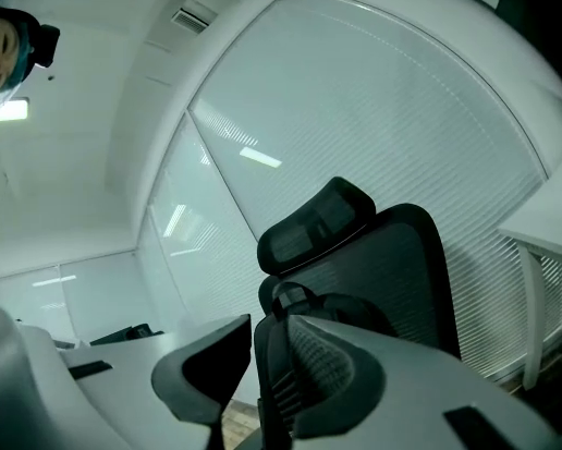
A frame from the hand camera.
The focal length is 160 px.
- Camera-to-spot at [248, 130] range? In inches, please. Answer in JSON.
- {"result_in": 29.7}
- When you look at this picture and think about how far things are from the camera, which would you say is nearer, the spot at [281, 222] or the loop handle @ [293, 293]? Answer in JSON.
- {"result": "loop handle @ [293, 293]"}
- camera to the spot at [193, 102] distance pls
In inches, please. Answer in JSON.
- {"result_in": 39.3}
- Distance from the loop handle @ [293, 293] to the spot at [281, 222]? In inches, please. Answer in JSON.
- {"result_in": 10.5}
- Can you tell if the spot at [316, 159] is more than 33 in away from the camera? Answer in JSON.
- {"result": false}
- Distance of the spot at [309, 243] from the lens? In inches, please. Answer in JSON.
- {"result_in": 18.5}
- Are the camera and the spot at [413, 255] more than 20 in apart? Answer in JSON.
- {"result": false}
